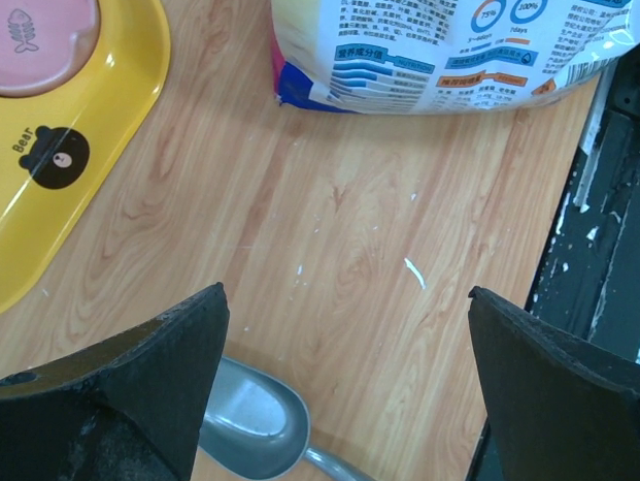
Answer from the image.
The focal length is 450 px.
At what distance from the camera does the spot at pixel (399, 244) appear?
~16.3 in
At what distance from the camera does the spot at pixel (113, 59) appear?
~14.8 in
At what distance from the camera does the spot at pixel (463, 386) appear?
~16.0 in
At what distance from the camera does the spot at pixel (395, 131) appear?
~16.5 in
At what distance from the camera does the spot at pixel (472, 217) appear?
~16.4 in
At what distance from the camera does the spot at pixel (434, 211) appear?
~16.4 in
